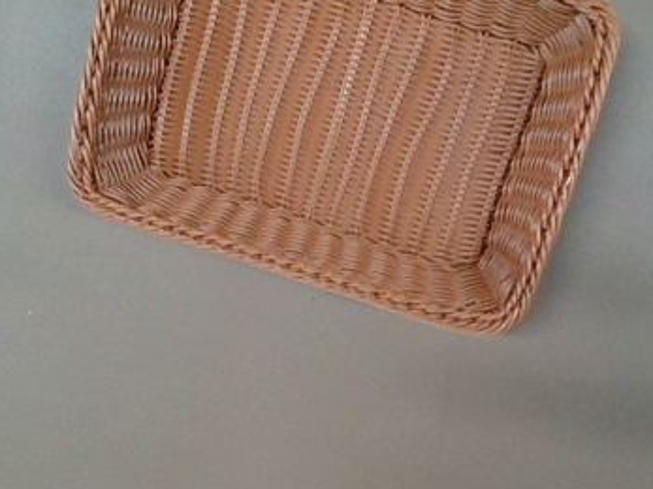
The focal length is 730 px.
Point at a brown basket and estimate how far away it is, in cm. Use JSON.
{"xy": [332, 96], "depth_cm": 55.1}
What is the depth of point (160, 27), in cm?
54.1
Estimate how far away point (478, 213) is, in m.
0.561
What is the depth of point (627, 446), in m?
0.592
